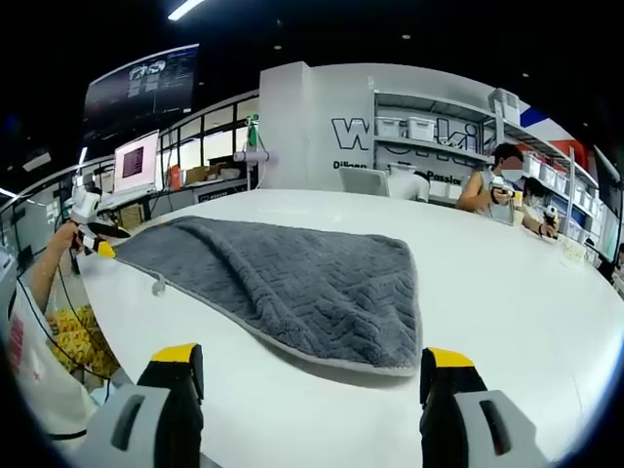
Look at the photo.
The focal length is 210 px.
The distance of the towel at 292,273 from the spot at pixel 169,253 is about 10.7 inches.
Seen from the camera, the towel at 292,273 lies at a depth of 11.1 inches.
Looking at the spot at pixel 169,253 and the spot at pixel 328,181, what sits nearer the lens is the spot at pixel 169,253.
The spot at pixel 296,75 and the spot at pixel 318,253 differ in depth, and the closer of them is the spot at pixel 318,253.
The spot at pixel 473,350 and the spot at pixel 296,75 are 127.3 inches apart.
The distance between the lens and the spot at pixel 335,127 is 95.9 inches.
